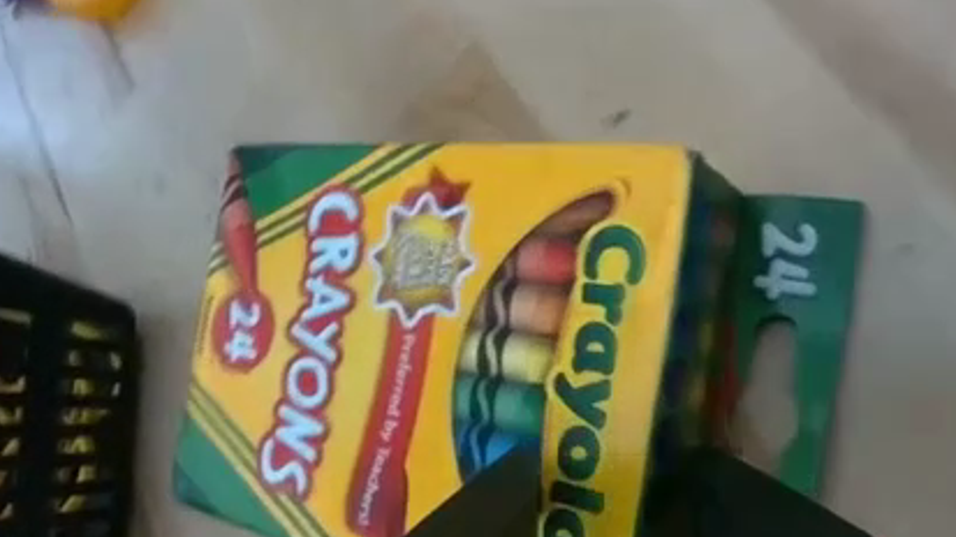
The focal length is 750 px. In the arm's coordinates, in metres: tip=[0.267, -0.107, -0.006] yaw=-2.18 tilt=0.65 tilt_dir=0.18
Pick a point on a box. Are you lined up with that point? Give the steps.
Box: at (459, 309)
Going straight down, the gripper lands at: (615, 473)
Error right in the picture: about -0.022 m
Error up in the picture: about 0.025 m
Picture right, in the arm's axes = (cos(yaw), sin(yaw)) = (cos(-2.18), sin(-2.18)) = (-0.572, -0.820)
Picture up, in the arm's axes = (-sin(yaw), cos(yaw)) = (0.820, -0.572)
Move = error right * picture right + error up * picture up = -0.022 * (-0.572, -0.820) + 0.025 * (0.820, -0.572) = (0.033, 0.004) m
Target = tip + move = (0.267, -0.107) + (0.033, 0.004) = (0.300, -0.103) m
Distance to move = sqrt(0.033^2 + 0.004^2) = 0.033 m
Lined up (within 0.02 m)? 0.033 >= 0.02, so no
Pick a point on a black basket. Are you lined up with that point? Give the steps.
Black basket: at (17, 473)
Going straight down, the gripper lands at: (615, 473)
Error right in the picture: about -0.135 m
Error up in the picture: about -0.004 m
Picture right, in the arm's axes = (cos(yaw), sin(yaw)) = (cos(-2.18), sin(-2.18)) = (-0.572, -0.820)
Picture up, in the arm's axes = (-sin(yaw), cos(yaw)) = (0.820, -0.572)
Move = error right * picture right + error up * picture up = -0.135 * (-0.572, -0.820) + (-0.004) * (0.820, -0.572) = (0.074, 0.113) m
Target = tip + move = (0.267, -0.107) + (0.074, 0.113) = (0.341, 0.006) m
Distance to move = sqrt(0.074^2 + 0.113^2) = 0.135 m
Lined up (within 0.02 m)? 0.135 >= 0.02, so no
